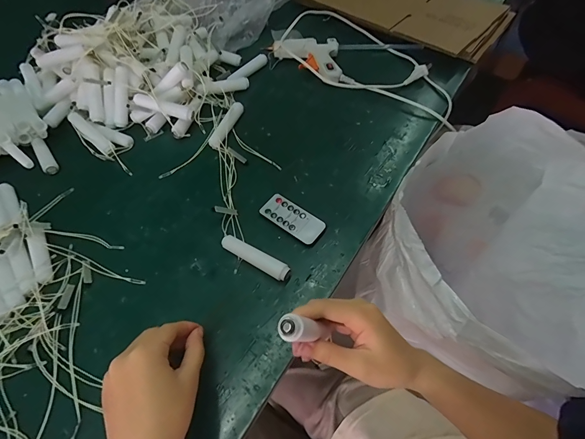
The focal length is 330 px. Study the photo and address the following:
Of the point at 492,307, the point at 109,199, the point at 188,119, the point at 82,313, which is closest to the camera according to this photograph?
the point at 82,313

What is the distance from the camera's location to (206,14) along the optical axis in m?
0.65

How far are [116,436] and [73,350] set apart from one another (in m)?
0.15

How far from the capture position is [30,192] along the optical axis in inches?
18.82

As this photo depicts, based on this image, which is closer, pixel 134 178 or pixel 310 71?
pixel 134 178

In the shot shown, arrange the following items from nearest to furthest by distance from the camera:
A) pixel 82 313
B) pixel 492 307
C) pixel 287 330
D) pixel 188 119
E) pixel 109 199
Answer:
1. pixel 287 330
2. pixel 82 313
3. pixel 109 199
4. pixel 188 119
5. pixel 492 307

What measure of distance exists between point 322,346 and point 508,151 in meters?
0.49

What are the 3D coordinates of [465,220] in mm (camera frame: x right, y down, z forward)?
(363, 3, 697)

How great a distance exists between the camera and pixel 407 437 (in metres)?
0.47

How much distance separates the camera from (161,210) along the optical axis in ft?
1.47

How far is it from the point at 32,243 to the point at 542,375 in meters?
0.60

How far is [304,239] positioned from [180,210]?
0.17 metres

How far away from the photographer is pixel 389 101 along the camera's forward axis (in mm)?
551

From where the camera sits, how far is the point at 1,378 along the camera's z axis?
13.37 inches

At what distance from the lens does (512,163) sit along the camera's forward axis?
1.870ft

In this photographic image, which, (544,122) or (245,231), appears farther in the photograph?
(544,122)

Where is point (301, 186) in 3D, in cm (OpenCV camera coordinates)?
(1.2, -4.6, 46.2)

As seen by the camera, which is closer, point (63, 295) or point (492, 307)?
point (63, 295)

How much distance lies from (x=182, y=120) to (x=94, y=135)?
0.13 metres

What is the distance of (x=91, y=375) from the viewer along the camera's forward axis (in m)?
0.34

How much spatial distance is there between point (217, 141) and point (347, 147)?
193mm

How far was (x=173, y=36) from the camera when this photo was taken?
57.8 cm

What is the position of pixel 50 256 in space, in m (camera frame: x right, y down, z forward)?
(-0.299, 0.045, 0.409)
